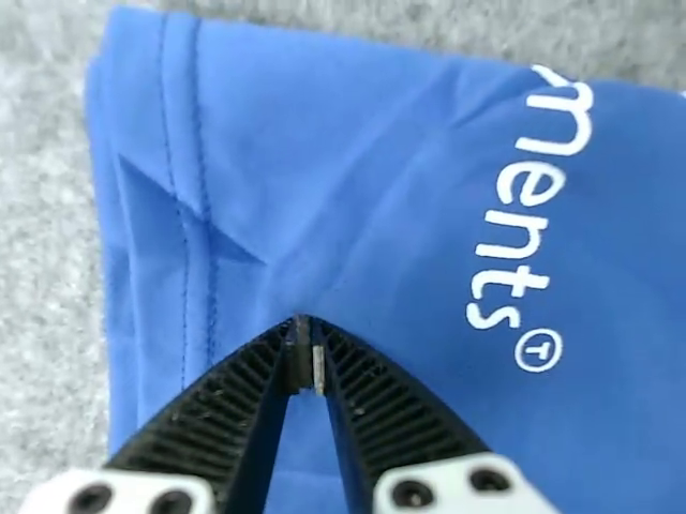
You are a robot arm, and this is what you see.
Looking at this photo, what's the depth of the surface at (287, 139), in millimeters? 112
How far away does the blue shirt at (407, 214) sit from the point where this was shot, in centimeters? 12.0
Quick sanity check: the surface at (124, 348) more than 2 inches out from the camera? Yes
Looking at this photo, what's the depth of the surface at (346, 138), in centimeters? 11.3
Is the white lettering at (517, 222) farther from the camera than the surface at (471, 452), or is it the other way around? white lettering at (517, 222)
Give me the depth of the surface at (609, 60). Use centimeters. 11.0
